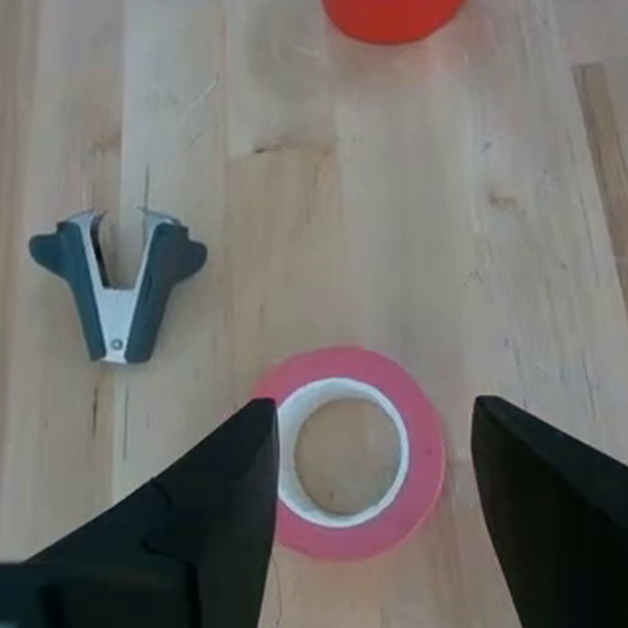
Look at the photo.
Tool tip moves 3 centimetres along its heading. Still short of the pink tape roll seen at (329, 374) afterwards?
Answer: Yes.
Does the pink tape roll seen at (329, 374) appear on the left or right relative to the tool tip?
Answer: Left.
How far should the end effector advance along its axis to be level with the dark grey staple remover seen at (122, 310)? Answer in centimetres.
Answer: About 11 centimetres.
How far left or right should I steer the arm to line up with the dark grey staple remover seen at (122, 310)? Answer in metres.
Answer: Left by 0.08 metres.
